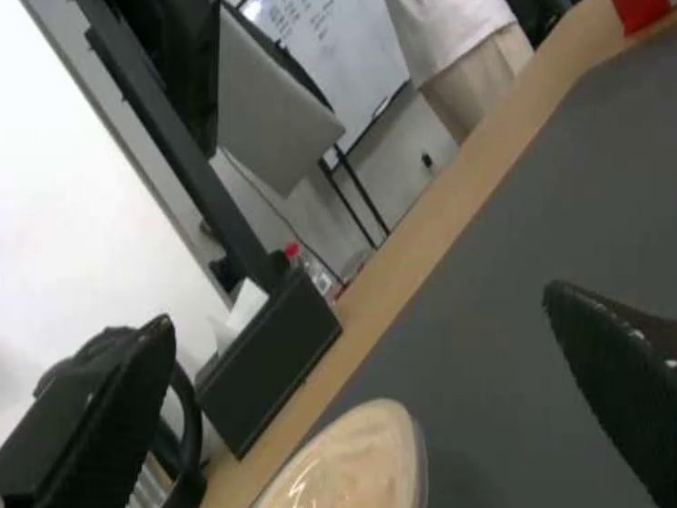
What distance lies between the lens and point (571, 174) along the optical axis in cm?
42.6

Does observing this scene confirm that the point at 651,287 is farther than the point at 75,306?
No

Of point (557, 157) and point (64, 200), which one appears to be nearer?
point (557, 157)

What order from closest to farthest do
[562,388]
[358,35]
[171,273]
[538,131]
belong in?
[562,388]
[538,131]
[171,273]
[358,35]

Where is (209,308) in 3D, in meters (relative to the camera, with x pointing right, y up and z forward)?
(-0.219, -0.069, 0.747)

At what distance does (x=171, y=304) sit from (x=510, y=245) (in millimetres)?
543

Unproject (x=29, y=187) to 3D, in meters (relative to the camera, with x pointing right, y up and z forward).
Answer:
(-0.481, 0.078, 0.673)

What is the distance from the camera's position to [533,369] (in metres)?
0.281

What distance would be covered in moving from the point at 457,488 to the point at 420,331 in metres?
0.180

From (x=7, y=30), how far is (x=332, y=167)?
2.259 meters

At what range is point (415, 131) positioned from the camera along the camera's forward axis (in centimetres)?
295.0

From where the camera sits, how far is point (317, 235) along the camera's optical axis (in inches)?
112.58

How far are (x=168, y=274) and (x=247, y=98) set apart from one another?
3.971 ft

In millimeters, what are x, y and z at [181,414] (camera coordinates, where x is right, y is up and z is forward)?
(-245, -188, 682)

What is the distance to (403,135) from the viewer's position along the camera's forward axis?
2.928 m

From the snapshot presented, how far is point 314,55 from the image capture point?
279.6cm

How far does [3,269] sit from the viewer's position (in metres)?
0.666

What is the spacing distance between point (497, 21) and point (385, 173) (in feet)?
5.225

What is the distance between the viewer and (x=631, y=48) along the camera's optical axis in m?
0.543

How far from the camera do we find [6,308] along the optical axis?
0.669 meters

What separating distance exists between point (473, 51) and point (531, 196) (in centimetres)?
102.2

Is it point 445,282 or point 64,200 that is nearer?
point 445,282

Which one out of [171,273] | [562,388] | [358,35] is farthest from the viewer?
[358,35]
